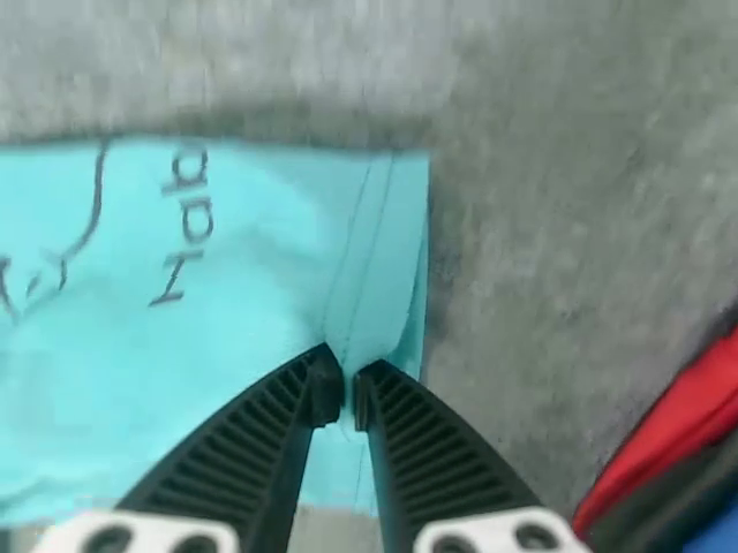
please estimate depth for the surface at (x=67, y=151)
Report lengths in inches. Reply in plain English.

Along the camera's viewing axis, the surface at (x=67, y=151) is 6.7 inches out.

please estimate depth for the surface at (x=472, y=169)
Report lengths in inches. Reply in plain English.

Along the camera's viewing axis, the surface at (x=472, y=169) is 7.1 inches out.

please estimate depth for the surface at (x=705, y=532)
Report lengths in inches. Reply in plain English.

Along the camera's viewing axis, the surface at (x=705, y=532) is 6.3 inches out.

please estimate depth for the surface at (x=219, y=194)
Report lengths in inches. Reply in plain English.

Along the camera's viewing axis, the surface at (x=219, y=194) is 6.5 inches out.

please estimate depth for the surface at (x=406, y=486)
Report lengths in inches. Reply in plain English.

Along the camera's viewing axis, the surface at (x=406, y=486) is 3.5 inches out.

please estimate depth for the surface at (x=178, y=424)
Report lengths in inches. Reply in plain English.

Along the camera's viewing axis, the surface at (x=178, y=424) is 6.8 inches out.

